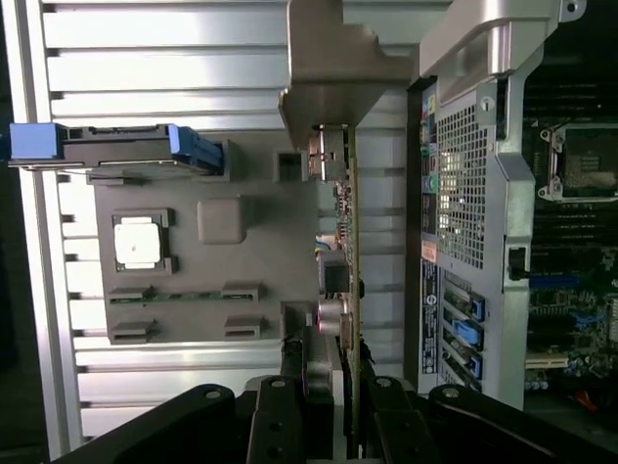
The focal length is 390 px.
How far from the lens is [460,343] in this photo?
0.33 m

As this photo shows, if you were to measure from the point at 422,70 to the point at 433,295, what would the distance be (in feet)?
0.69

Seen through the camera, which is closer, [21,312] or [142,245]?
[142,245]

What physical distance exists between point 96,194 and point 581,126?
475 mm

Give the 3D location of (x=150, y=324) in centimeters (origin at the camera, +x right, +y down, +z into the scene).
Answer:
(-15.8, 9.2, 38.0)

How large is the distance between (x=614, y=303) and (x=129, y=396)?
1.680 ft

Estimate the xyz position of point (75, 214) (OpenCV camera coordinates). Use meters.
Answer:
(-0.236, -0.017, 0.385)

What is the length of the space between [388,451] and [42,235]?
16.71 inches

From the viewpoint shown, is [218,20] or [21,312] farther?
[21,312]

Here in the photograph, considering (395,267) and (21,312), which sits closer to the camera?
(395,267)

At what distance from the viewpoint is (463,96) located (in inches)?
10.94

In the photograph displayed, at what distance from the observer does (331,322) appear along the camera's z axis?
0.13 m

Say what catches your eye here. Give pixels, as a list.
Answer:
- gpu (347,243)

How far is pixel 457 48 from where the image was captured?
0.848 ft

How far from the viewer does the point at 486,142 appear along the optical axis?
9.67 inches

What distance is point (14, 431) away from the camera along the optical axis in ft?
4.30

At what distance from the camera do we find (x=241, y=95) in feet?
1.24

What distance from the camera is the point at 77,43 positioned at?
369 mm
